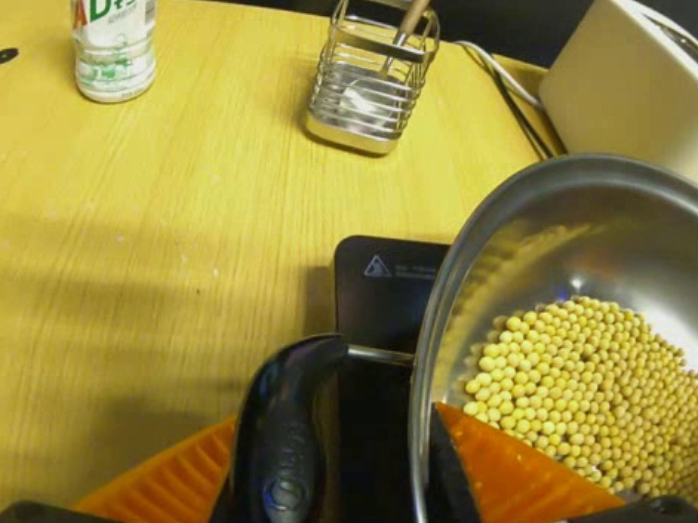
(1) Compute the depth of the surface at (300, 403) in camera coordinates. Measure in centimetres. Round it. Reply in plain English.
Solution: It's roughly 11 cm from the lens.
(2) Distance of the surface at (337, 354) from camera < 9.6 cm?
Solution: Nope.
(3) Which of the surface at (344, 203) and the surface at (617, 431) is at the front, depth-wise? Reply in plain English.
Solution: Closer: the surface at (617, 431)
